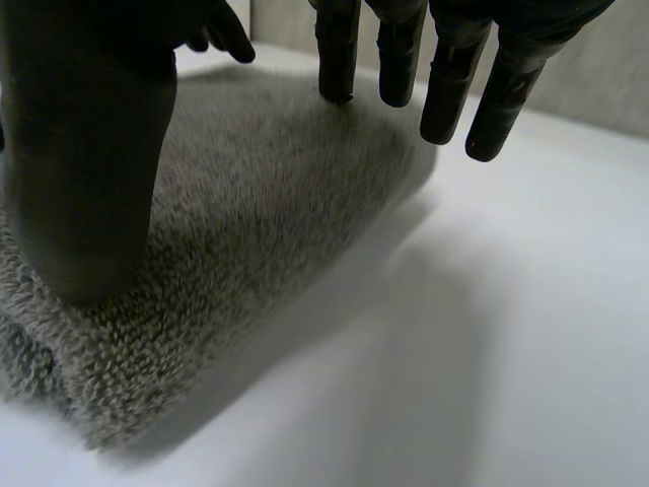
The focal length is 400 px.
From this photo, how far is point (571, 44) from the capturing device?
0.516 meters

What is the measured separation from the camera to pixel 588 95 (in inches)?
20.68

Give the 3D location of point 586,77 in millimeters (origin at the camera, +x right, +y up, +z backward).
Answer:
(349, 213, -519)

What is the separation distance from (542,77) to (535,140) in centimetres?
14.8

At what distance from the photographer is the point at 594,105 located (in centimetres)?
52.4

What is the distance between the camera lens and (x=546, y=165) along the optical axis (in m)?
0.408

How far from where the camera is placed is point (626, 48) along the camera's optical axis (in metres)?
0.484

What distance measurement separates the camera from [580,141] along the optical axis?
0.479 metres

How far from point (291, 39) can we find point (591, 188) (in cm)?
64.2

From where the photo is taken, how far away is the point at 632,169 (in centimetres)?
42.2

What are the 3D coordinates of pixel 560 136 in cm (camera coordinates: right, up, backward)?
(29.4, 12.8, -48.7)

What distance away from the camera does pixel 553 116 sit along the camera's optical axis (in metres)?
0.553

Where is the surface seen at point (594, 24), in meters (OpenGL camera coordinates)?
(0.342, 0.269, -0.495)

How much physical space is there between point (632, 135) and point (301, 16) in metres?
0.591

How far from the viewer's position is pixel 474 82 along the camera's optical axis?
608mm
